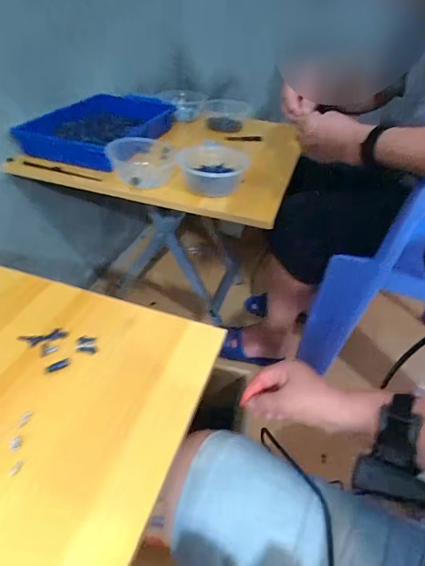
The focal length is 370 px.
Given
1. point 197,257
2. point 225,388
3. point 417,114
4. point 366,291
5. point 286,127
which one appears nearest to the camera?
point 417,114

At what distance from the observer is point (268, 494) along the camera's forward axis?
1.139 ft

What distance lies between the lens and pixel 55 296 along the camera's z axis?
45.5cm

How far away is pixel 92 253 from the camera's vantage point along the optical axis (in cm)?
108.6

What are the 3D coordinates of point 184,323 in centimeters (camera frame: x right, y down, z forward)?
(-3.3, 4.8, 43.7)

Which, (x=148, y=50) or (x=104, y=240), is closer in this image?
(x=148, y=50)

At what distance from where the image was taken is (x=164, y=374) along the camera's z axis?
0.397m

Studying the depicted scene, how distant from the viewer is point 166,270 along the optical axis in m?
1.145

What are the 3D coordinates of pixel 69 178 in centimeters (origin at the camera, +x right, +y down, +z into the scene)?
(-26.8, -19.6, 69.1)

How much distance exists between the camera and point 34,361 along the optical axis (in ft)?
1.278

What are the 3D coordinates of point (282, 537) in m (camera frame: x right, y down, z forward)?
(0.061, 0.225, 0.329)

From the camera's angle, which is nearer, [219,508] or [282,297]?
[219,508]

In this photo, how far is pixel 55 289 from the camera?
1.517ft

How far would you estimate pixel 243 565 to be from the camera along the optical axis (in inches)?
12.90

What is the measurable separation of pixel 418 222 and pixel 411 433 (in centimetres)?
31.9

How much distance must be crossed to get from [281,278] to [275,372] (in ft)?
1.395

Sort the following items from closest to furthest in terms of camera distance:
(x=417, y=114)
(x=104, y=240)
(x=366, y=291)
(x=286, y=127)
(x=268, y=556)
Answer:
(x=268, y=556), (x=417, y=114), (x=366, y=291), (x=286, y=127), (x=104, y=240)

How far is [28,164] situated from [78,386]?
512 mm

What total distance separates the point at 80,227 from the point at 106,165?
37.9 centimetres

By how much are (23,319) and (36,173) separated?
0.387 metres

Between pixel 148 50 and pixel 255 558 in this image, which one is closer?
pixel 255 558

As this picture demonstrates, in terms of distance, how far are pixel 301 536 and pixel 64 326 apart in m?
0.318

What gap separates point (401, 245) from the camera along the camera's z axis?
0.589 meters
